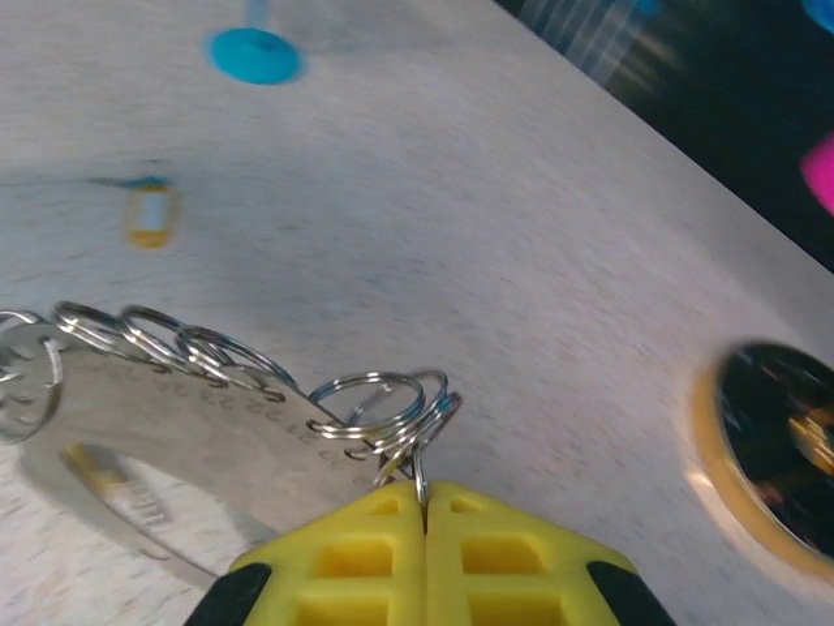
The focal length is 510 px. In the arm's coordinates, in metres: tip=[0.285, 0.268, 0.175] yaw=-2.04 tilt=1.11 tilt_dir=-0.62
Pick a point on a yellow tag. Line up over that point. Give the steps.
Yellow tag: pixel (151, 215)
Where the gripper would land: (319, 609)
Error right in the picture ≈ -0.123 m
Error up in the picture ≈ 0.202 m
Picture right, in the arm's axes = (cos(yaw), sin(yaw)) = (cos(-2.04), sin(-2.04)) = (-0.452, -0.892)
Picture up, in the arm's axes = (-sin(yaw), cos(yaw)) = (0.892, -0.452)
Move = error right · picture right + error up · picture up = -0.123 · (-0.452, -0.892) + 0.202 · (0.892, -0.452) = (0.236, 0.018) m
New position = tip + move = (0.285, 0.268) + (0.236, 0.018) = (0.521, 0.286) m
Length of the move = √(0.236² + 0.018²) = 0.237 m
Lined up before the move (within 0.02 m)? 0.237 ≥ 0.02, so no
